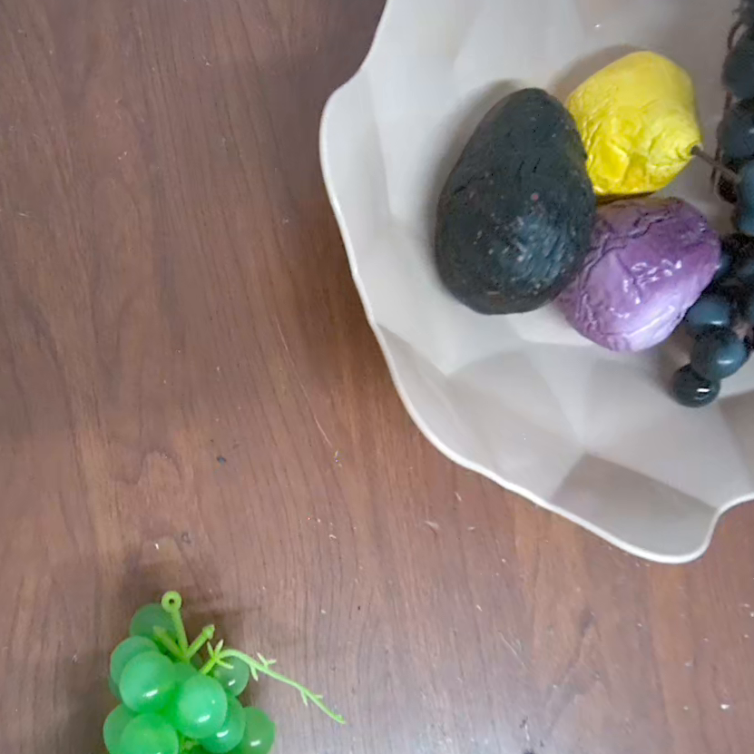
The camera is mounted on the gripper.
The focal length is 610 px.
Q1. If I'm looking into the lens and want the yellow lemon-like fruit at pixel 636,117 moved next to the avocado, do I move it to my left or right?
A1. right

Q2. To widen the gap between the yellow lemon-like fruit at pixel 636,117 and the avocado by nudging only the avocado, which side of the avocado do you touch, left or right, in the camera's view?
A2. right

